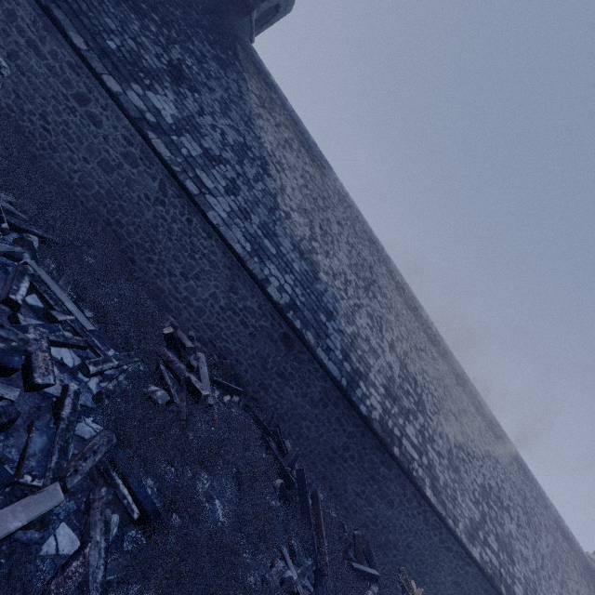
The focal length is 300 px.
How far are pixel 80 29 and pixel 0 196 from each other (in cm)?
564

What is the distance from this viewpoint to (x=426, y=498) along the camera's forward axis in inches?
411

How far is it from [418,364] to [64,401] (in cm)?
1363

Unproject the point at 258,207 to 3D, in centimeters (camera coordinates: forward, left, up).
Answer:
(981, 127, 296)

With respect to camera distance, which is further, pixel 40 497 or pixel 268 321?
pixel 268 321

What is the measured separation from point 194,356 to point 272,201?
6332 millimetres

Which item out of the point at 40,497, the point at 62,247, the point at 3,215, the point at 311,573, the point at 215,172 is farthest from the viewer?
the point at 215,172

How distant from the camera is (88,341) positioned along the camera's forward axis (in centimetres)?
474

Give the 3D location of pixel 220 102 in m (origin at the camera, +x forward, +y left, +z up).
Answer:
(10.47, 2.70, 6.85)

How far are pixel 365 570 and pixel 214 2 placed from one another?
20714 mm

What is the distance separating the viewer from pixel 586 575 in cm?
1931

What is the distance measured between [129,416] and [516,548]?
18629mm

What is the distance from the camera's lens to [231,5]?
12.7 metres

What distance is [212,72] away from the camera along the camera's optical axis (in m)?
10.8

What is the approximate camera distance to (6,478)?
2596 mm

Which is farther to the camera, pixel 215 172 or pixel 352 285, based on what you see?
pixel 352 285

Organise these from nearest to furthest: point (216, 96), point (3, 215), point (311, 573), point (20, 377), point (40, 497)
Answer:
point (40, 497) < point (20, 377) < point (3, 215) < point (311, 573) < point (216, 96)

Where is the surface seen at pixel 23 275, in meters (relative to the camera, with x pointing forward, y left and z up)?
(4.41, 4.06, 0.32)

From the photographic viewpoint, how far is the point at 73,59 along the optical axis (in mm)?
7430

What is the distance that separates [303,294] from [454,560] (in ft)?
38.0

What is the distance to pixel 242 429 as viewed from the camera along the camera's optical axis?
735 cm

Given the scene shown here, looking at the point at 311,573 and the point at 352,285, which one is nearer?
the point at 311,573

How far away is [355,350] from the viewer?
10.6 meters
